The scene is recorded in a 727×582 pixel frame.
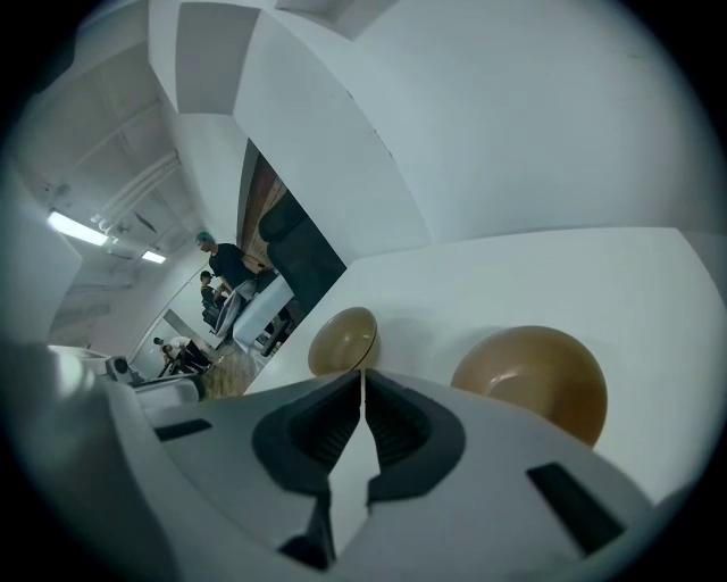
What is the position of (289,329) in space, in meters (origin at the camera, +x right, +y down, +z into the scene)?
(-0.444, 0.245, 0.993)

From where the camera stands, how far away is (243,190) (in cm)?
92.1

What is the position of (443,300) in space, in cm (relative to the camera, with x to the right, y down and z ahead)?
(12.3, 1.7, 24.2)

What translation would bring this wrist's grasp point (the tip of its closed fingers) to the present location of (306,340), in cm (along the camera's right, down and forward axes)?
(-12.2, 6.6, 27.3)

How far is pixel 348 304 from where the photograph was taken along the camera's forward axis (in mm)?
393

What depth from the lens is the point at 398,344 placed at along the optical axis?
0.762 feet

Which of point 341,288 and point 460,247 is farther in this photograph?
point 341,288

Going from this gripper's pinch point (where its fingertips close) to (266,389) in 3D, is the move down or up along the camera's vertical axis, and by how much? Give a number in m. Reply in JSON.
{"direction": "down", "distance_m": 0.168}

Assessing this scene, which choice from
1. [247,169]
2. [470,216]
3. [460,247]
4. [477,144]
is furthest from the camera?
[247,169]

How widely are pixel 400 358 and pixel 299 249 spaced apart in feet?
2.568

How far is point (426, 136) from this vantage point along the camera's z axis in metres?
0.217

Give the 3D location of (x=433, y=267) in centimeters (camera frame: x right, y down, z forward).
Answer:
(13.7, -4.1, 31.1)

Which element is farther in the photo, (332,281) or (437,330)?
(332,281)

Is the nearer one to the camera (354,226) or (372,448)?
(372,448)

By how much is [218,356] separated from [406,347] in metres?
5.474

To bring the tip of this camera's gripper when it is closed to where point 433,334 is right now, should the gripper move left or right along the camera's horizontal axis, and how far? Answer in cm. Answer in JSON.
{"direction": "right", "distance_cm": 10.1}

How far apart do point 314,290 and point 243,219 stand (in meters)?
1.356

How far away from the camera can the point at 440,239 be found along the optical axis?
1.146 feet

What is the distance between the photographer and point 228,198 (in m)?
1.088

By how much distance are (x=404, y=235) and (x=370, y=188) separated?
13.7 cm

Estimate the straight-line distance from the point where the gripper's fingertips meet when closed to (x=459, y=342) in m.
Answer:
0.144

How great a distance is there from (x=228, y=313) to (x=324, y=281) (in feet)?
3.297

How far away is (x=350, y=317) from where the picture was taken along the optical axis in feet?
0.886

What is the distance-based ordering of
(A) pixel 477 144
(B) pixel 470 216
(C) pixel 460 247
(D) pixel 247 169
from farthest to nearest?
(D) pixel 247 169, (C) pixel 460 247, (B) pixel 470 216, (A) pixel 477 144

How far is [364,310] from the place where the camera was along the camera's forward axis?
250 mm

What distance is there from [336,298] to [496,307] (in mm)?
356

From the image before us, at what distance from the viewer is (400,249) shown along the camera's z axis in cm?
44.2
